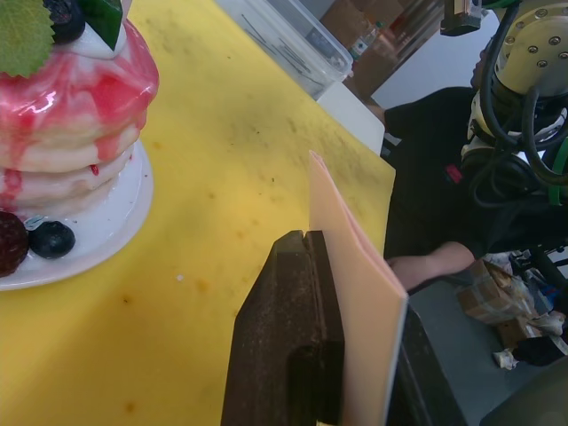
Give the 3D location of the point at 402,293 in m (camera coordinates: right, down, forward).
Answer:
(0.018, 0.011, 0.050)

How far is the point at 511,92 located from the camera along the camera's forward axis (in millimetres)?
209

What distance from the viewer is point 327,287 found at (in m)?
0.06

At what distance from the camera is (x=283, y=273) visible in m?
0.06

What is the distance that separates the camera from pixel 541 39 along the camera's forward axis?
7.36 inches

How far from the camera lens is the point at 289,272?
0.06m

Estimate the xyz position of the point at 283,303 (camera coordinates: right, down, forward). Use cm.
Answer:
(0.1, 1.5, 5.8)

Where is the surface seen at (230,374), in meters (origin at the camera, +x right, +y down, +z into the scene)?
(-0.008, 0.026, 0.056)

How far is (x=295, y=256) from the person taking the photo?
68 millimetres

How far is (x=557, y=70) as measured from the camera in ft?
0.64

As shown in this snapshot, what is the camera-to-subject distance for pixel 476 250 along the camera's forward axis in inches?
29.35

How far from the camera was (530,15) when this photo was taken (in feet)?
0.62
